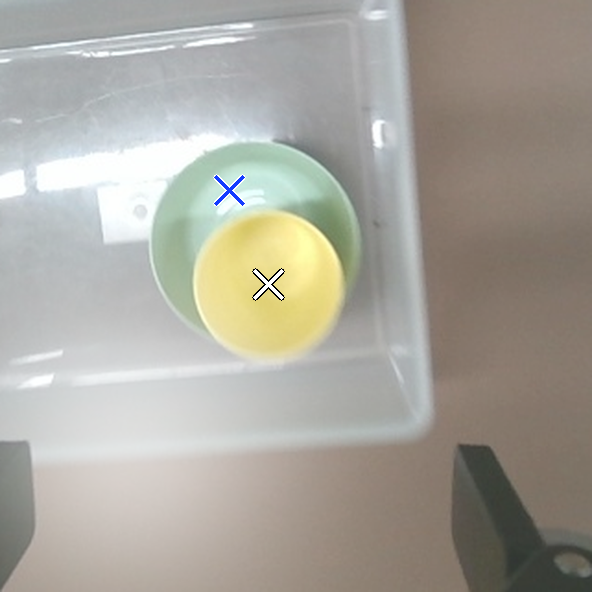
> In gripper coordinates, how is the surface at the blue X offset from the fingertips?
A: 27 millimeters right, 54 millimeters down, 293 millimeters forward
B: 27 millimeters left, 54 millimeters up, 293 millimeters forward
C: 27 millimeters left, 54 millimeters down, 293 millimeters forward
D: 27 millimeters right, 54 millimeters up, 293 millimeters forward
B
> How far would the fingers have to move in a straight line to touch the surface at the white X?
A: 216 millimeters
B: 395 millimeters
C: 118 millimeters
A
